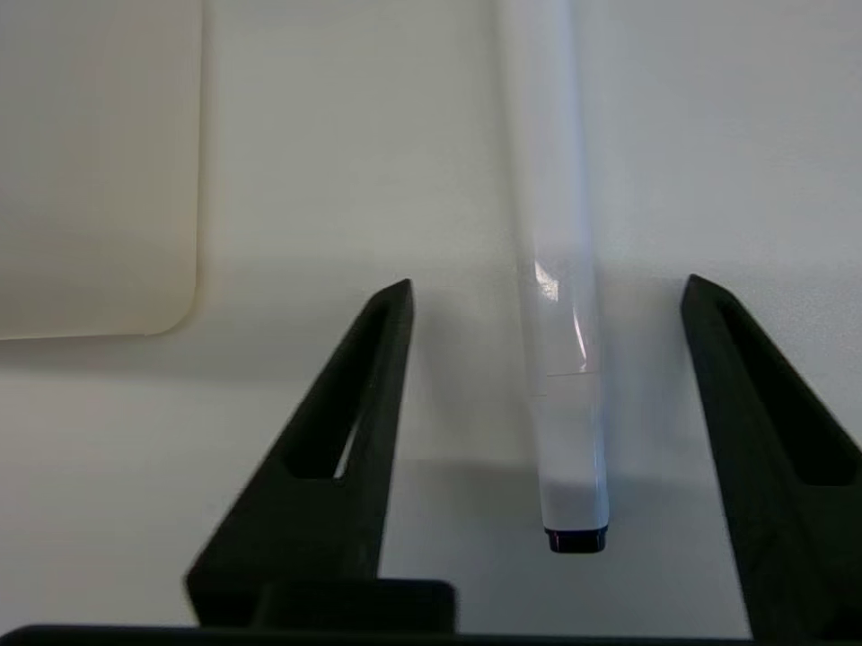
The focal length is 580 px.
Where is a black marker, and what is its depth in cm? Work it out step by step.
Location: (557, 270)
Endpoints: (527, 278), (594, 272)
Apparent size = sqrt((594 - 527)^2 + (278 - 272)^2) = 67 px
Actual size ≈ 1.8 cm
Depth = focal length * actual size / apparent size = 580 * 1.8 / 67 = 15.6 cm
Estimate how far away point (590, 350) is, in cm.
14.8
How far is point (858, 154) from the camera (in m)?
0.148
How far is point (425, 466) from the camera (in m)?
0.158
